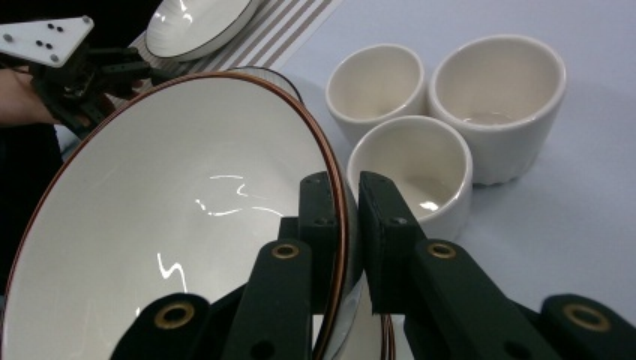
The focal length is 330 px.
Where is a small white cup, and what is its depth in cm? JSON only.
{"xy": [497, 81], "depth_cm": 19.7}
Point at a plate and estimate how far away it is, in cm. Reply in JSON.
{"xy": [171, 195], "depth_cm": 17.8}
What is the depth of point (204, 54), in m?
0.384
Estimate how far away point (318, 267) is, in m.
0.076
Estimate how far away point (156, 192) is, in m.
0.175
